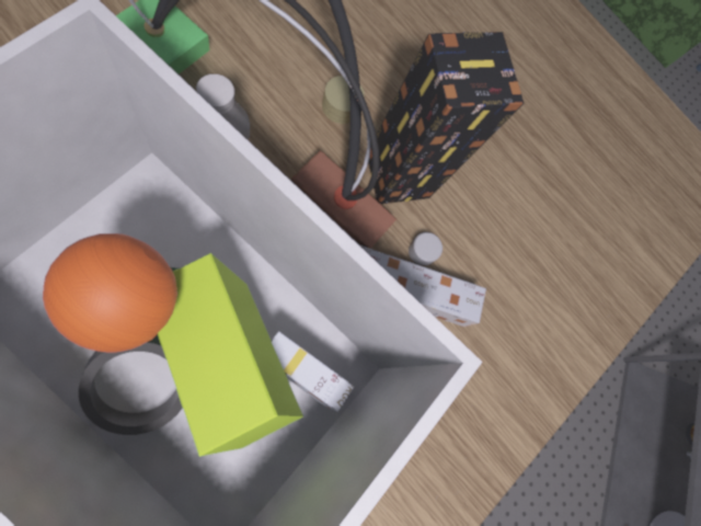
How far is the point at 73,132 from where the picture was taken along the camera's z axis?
0.402 metres

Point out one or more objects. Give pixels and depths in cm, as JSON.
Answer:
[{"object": "box", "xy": [311, 374], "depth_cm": 43.4}, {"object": "cylinder", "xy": [337, 100], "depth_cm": 56.6}, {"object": "block", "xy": [223, 361], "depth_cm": 33.6}]

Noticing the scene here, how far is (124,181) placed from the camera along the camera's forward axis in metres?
0.515

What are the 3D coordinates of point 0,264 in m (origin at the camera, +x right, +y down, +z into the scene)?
(-0.351, 0.002, 0.461)

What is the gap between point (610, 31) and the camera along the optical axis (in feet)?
5.311

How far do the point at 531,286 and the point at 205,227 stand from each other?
0.411 metres

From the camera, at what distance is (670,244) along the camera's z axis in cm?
65.7

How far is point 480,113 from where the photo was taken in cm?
38.8

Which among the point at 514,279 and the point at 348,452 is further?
the point at 514,279

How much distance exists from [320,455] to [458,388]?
19.3 centimetres

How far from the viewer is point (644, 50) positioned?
1.631 meters

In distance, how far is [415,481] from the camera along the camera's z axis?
1.661 ft

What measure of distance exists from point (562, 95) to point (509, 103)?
367 millimetres

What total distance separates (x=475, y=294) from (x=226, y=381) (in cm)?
31.1

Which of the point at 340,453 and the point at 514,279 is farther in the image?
the point at 514,279

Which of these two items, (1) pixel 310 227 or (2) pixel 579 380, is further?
(2) pixel 579 380

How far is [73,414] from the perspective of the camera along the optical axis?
44.5cm

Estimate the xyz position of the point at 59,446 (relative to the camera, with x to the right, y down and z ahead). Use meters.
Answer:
(-0.231, 0.145, 0.365)
